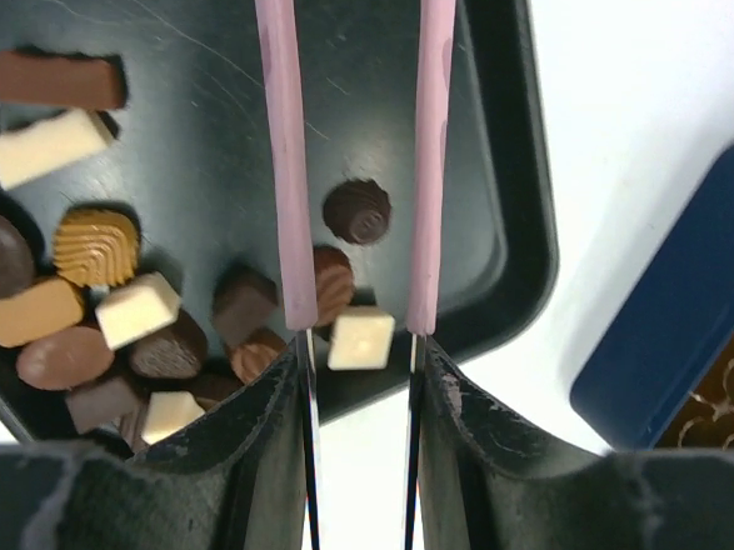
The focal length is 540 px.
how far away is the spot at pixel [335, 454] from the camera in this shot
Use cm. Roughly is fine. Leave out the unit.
29
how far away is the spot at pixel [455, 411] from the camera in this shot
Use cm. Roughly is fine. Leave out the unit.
9
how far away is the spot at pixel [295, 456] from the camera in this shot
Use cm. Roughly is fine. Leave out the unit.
10
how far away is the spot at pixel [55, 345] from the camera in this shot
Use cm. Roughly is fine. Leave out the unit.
21
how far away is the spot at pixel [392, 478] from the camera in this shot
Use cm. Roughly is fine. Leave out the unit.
31
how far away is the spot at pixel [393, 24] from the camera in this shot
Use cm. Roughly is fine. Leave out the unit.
21
